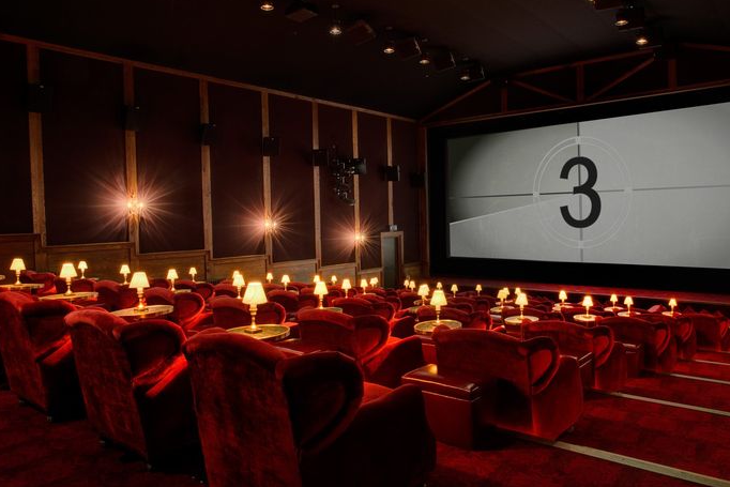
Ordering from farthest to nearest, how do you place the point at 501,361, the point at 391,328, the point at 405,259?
1. the point at 405,259
2. the point at 391,328
3. the point at 501,361

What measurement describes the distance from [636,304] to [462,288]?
13.4 ft

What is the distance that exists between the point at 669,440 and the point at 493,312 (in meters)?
3.64

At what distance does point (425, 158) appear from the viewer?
1476 cm

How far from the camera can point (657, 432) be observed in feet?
10.2

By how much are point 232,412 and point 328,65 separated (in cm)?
974

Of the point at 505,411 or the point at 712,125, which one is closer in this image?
the point at 505,411

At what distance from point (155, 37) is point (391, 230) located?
7.20 meters

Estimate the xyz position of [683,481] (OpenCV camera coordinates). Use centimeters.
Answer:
(147, 110, 250)

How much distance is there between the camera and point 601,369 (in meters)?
4.04

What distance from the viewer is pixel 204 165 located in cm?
1027

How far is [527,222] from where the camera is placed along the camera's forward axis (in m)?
12.8

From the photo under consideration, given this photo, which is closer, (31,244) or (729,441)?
(729,441)

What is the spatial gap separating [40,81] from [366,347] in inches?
286

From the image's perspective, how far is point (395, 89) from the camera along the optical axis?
496 inches

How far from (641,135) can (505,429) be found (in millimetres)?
10057

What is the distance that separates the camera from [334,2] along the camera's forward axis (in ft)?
27.5

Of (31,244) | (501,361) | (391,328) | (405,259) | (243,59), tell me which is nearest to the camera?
(501,361)

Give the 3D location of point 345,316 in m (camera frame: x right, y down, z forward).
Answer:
(-0.14, 0.50, 3.74)

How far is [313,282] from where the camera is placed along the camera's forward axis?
11348mm

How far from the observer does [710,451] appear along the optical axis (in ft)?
9.36

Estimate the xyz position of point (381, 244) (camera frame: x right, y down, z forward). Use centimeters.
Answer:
(42, 3, 1372)

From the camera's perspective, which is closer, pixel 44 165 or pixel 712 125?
pixel 44 165
